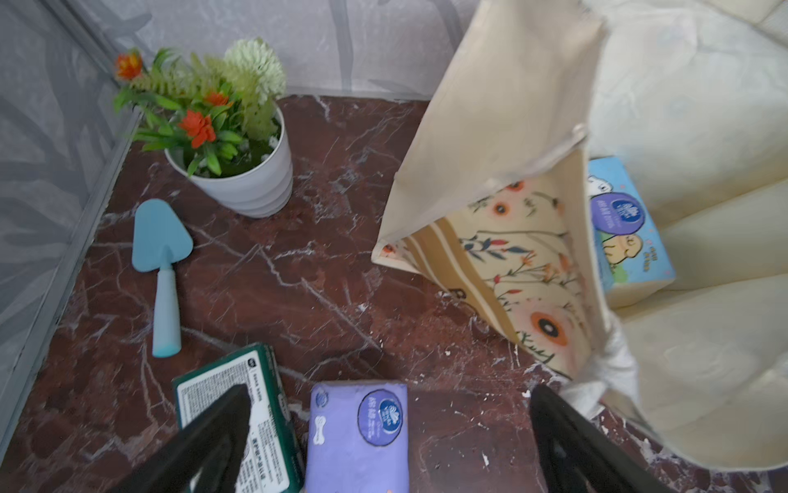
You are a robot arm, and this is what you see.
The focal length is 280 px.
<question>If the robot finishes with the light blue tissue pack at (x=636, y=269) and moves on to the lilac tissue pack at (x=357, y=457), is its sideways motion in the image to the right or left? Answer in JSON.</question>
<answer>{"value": "left"}</answer>
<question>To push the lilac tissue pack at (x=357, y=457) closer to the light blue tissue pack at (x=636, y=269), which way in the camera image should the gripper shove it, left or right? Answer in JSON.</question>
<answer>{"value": "right"}</answer>
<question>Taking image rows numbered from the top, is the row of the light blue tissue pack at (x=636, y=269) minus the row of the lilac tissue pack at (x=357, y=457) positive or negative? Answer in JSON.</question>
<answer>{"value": "negative"}</answer>
